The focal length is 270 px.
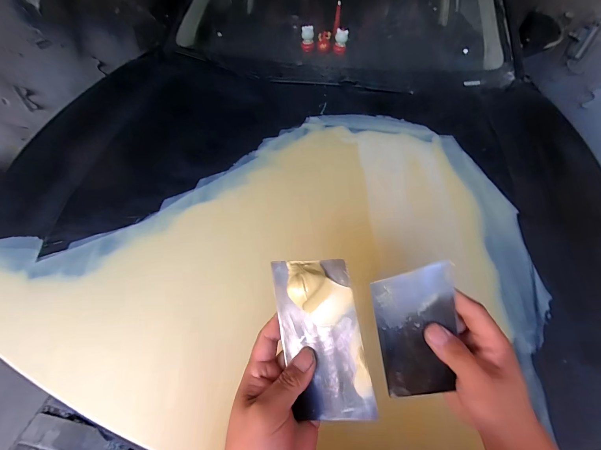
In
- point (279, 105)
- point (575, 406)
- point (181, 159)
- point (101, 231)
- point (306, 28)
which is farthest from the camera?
point (306, 28)

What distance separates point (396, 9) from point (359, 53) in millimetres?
1420

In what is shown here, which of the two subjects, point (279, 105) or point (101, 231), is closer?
point (101, 231)

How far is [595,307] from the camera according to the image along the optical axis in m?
0.422

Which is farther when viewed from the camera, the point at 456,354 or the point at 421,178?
the point at 421,178

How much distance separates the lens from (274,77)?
38.57 inches

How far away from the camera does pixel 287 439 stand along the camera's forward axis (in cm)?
20.0

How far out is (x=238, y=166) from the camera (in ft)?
1.957

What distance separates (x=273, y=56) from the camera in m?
1.046

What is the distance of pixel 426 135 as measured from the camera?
0.691 meters

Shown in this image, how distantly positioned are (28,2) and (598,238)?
3.106 metres

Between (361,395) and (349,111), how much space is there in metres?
0.730

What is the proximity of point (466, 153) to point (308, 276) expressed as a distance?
61.0 cm

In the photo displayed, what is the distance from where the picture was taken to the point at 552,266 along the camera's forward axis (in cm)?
46.4

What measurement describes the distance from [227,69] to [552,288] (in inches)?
44.65

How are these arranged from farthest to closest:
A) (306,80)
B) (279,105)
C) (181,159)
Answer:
(306,80) → (279,105) → (181,159)

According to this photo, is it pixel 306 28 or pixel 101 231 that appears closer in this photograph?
pixel 101 231

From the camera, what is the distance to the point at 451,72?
1.025 meters

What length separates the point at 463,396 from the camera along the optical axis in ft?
0.769

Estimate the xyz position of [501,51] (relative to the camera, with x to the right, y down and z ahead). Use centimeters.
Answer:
(78.6, -67.9, 105.1)

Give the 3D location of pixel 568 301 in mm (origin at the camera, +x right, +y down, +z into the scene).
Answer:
(429, 122, 430)

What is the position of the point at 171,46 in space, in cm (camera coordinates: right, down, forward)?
(-56.1, -77.7, 116.8)

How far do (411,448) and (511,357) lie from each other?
1.795 ft
